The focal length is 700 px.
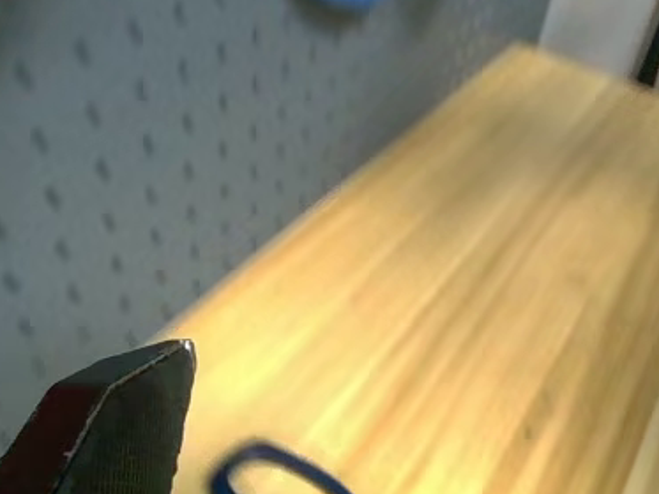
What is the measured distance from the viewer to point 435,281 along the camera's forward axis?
40.7 centimetres

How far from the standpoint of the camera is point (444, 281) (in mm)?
408

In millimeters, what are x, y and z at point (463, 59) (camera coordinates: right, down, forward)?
(107, -149, 562)

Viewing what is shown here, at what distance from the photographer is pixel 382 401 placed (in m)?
0.338

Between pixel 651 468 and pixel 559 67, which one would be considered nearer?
pixel 651 468

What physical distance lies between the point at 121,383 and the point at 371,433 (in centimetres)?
25.8

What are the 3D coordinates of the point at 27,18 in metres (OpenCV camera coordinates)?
(-0.091, -0.069, 0.220)

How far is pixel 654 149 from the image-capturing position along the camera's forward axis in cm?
56.0

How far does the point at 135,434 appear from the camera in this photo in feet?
0.263

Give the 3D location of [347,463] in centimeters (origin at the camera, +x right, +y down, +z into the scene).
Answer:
(0.8, 9.9, 31.0)

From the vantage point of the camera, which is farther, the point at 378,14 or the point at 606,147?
the point at 606,147

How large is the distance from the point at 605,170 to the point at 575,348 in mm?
201

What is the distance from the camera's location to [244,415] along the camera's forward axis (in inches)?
12.76

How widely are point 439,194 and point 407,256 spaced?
7.3 cm

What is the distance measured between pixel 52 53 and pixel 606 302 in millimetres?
323

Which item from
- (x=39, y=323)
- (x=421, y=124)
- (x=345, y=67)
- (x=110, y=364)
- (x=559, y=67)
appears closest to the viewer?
(x=110, y=364)

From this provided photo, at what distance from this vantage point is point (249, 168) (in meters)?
0.363

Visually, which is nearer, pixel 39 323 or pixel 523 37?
pixel 39 323

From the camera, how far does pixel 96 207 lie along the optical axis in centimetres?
28.3

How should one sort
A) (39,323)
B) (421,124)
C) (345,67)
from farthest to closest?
(421,124) → (345,67) → (39,323)

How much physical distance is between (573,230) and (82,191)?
0.319 metres

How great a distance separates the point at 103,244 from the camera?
29.6 centimetres
